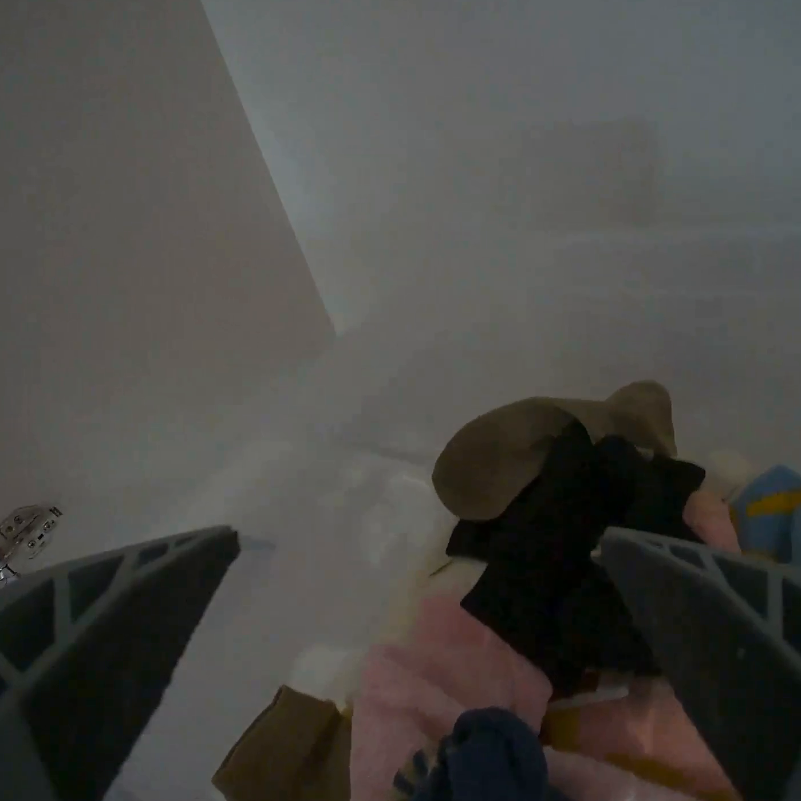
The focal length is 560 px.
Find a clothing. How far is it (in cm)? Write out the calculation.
Pixel: (493, 455)
Endpoints: (433, 484), (670, 403)
Size in the image = √((670 − 433)² + (484 − 403)²) = 250 px
True size ≈ 17.5 cm
Distance from the camera = focal length × true size ÷ size in the image = 560 × 17.5 ÷ 250 = 39.2 cm
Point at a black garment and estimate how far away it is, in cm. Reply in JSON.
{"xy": [544, 597], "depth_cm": 28.2}
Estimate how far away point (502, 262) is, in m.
0.618
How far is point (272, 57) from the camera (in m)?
0.605
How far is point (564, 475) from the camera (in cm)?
33.2
